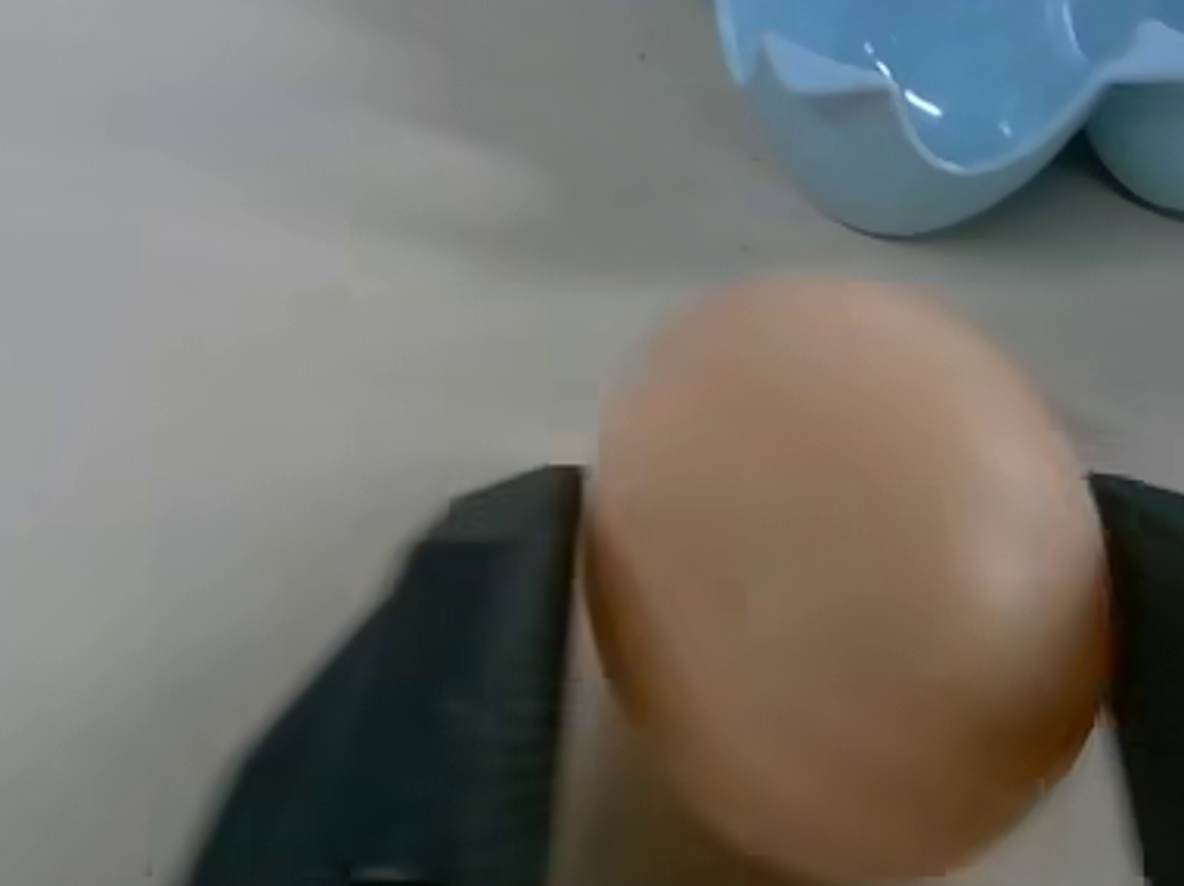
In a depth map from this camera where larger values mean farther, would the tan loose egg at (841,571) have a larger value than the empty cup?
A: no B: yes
A
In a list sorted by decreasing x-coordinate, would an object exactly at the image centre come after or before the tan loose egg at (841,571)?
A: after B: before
A
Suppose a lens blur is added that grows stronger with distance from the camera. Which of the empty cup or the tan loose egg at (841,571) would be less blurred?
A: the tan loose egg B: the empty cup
A
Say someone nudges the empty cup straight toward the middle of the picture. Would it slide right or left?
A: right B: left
B
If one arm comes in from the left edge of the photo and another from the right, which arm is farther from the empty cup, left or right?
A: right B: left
B
